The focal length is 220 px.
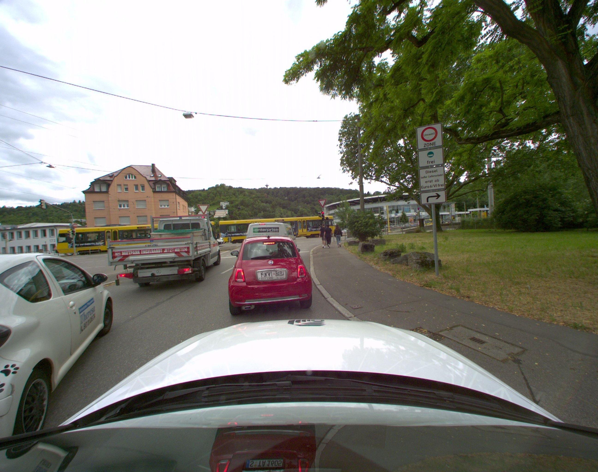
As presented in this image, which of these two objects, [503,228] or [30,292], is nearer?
[30,292]

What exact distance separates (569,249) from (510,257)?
100 inches

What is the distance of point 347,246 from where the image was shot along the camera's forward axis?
601 inches

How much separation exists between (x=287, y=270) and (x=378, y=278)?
3.32 m

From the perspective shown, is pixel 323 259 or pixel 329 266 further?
pixel 323 259

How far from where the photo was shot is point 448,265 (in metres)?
6.98

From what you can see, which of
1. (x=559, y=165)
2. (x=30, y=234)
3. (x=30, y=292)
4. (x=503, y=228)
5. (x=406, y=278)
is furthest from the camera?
(x=30, y=234)

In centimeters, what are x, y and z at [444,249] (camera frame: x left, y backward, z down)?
(-664, -1055, 68)

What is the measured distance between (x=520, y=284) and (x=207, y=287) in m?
7.63

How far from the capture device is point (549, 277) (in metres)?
4.85

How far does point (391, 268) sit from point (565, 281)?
3810 mm

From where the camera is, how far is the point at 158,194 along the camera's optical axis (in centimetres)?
4637

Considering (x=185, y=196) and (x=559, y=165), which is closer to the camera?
(x=559, y=165)

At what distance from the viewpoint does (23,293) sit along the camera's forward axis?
5.94 feet

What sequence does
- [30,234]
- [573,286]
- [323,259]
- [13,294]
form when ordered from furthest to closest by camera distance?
1. [30,234]
2. [323,259]
3. [573,286]
4. [13,294]

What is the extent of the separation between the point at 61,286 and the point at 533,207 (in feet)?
88.0

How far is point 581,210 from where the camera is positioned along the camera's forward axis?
16059mm

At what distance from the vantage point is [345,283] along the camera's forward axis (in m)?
6.12

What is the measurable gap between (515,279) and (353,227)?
44.4 ft

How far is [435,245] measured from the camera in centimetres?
1218

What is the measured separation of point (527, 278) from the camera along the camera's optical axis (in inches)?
194

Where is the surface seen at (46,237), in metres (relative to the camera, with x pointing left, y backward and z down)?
(56.16, -49.00, 0.53)

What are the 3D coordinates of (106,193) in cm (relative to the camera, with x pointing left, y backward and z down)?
(3838, -4375, -794)
